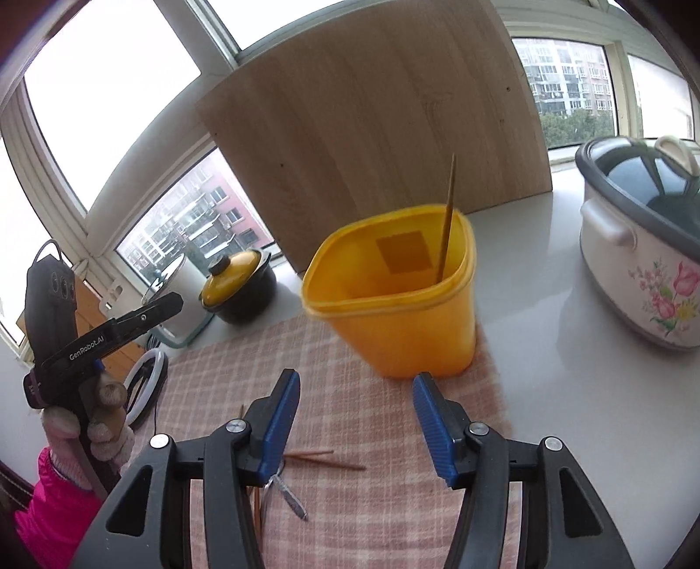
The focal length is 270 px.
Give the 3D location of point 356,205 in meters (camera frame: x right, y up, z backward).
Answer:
(0.007, 0.170, -0.448)

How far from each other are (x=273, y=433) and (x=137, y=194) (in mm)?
690

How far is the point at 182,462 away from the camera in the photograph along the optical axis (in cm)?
5.8

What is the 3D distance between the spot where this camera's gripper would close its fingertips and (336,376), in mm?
213

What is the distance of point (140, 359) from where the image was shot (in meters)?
0.599

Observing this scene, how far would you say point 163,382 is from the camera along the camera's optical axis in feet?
1.662

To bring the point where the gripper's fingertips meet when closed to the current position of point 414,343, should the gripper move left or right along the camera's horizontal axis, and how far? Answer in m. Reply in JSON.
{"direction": "right", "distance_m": 0.050}

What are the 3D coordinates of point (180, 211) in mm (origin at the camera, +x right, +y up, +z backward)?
(-453, 242, -572)

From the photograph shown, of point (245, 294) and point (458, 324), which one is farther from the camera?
point (245, 294)

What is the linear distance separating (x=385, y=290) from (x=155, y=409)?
22.26 inches

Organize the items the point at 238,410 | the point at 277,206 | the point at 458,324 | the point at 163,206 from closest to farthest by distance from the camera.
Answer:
the point at 458,324, the point at 238,410, the point at 277,206, the point at 163,206

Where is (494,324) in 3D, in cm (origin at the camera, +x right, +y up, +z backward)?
(16.6, -2.4, -28.4)

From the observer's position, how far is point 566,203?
0.345 meters

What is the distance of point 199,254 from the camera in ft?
2.212

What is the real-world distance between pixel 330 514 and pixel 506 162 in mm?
569

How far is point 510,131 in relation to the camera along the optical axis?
0.327m

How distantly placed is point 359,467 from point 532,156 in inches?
21.47

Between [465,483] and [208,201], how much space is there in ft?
2.323

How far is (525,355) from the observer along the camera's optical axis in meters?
0.240

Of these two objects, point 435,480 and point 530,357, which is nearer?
point 435,480

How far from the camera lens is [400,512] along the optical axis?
0.629ft

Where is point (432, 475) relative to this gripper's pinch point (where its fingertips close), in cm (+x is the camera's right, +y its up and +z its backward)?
(7.5, -12.5, -7.8)

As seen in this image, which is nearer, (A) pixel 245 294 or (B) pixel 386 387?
(B) pixel 386 387

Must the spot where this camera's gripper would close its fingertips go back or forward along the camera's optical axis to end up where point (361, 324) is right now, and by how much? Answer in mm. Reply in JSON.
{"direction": "forward", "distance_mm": 73}

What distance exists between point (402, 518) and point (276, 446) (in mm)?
201

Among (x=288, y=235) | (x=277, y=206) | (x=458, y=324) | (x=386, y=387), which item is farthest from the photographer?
(x=288, y=235)

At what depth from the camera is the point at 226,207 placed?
582 mm
